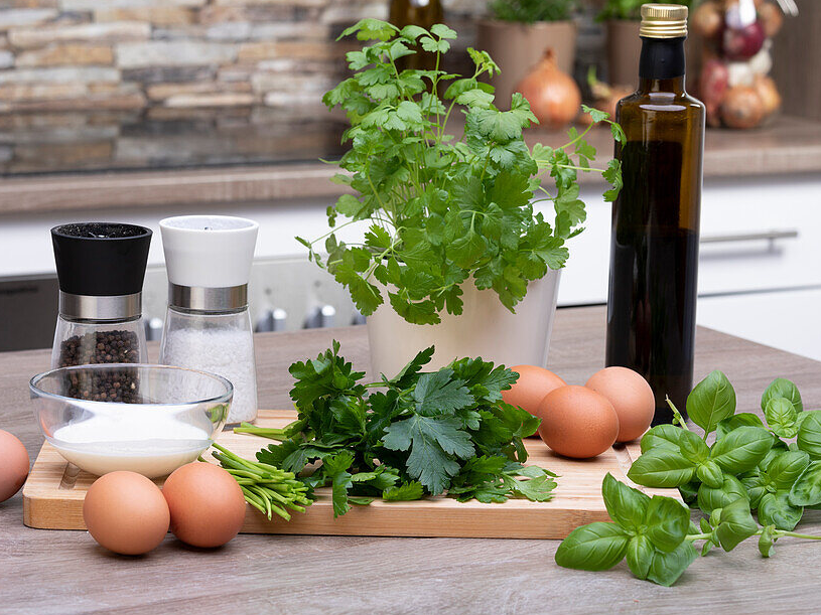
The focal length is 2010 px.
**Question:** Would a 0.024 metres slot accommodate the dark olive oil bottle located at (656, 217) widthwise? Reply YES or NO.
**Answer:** NO

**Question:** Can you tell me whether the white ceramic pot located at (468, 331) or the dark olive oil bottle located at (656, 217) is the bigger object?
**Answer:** the dark olive oil bottle

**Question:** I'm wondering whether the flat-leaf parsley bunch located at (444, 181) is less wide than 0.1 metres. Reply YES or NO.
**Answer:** NO

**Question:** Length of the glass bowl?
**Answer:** 0.1 metres

